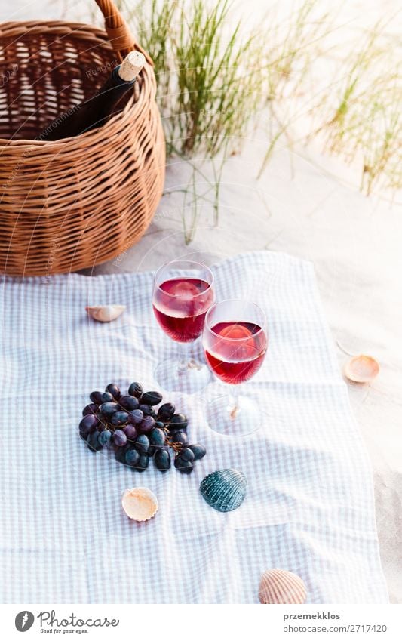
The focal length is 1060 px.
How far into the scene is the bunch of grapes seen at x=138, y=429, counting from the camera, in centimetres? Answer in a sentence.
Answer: The bunch of grapes seen at x=138, y=429 sits 126.0 centimetres from the camera.
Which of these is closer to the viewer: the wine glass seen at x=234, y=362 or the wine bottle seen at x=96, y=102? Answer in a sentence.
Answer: Of the wine glass seen at x=234, y=362 and the wine bottle seen at x=96, y=102, the one in front from the camera's view is the wine glass.
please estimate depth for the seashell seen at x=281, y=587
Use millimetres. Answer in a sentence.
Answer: The estimated depth of the seashell seen at x=281, y=587 from the camera is 1151 millimetres.
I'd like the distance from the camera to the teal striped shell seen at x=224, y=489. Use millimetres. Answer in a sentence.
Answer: Measured from the camera, the teal striped shell seen at x=224, y=489 is 1240 millimetres away.
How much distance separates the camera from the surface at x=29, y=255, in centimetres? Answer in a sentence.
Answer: Seen from the camera, the surface at x=29, y=255 lies at a depth of 140.7 centimetres.
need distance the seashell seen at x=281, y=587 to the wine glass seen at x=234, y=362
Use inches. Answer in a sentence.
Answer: Taking depth into account, the seashell seen at x=281, y=587 and the wine glass seen at x=234, y=362 are 9.9 inches apart.
